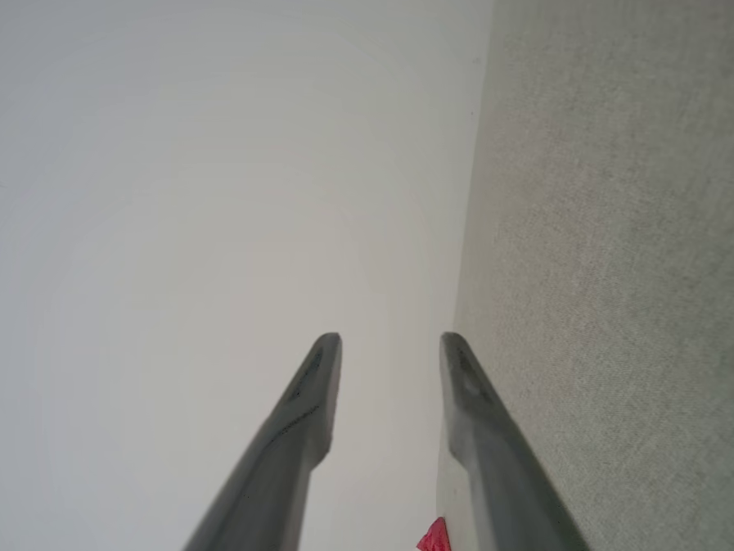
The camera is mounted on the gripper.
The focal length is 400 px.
The camera is separated from the spot at (152, 309) by 601 mm.
The offset in depth of the spot at (105, 530) relative to the spot at (571, 111) is 557 mm.
Measured from the camera, the farther of the spot at (409, 126) and the spot at (510, 168) is the spot at (409, 126).
The range from the camera to the spot at (658, 282) is 143 mm.
